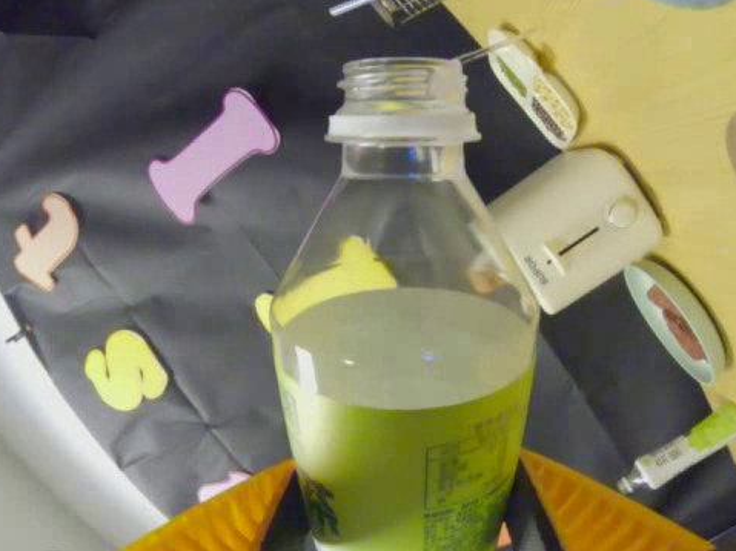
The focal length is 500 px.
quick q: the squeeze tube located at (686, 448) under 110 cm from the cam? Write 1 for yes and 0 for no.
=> 1
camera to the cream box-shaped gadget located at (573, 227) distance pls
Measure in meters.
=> 0.420 m.
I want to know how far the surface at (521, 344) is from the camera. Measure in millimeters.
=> 91 mm.
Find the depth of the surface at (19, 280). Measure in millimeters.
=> 1039 mm.
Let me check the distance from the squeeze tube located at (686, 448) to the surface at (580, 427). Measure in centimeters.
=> 28.9 cm.
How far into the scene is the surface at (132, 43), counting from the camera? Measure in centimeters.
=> 83.0 cm.
